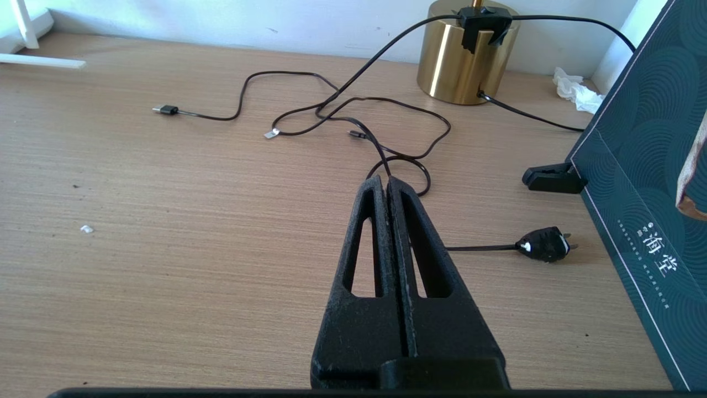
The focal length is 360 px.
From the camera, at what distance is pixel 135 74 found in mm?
508

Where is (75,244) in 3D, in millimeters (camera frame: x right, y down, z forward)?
(-251, 40, 317)

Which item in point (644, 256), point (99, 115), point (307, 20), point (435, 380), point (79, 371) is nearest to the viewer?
point (435, 380)

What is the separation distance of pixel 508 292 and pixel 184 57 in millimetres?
553

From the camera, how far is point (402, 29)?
1.803ft

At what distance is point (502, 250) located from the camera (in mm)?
344

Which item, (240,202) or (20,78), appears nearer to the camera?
(240,202)

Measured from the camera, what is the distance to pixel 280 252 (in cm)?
32.4

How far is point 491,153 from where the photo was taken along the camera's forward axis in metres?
0.438

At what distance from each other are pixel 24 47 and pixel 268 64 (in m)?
0.351

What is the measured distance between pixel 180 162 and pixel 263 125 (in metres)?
0.107

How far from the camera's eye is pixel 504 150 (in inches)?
17.51

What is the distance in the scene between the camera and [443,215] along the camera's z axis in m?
0.367

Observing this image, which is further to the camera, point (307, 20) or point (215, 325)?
point (307, 20)

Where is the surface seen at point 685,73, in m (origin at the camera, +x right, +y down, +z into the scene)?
(0.262, -0.100, 0.279)

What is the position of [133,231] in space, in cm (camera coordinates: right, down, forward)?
(-20.6, 3.0, 32.9)

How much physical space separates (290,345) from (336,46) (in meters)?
0.471

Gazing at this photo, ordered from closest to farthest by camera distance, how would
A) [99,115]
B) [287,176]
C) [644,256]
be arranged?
[644,256], [287,176], [99,115]

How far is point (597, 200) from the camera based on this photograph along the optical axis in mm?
371

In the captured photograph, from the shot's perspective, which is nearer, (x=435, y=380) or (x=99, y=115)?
(x=435, y=380)

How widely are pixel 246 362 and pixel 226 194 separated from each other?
173 mm

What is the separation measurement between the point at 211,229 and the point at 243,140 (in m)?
0.134

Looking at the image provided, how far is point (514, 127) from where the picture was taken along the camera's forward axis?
478 millimetres
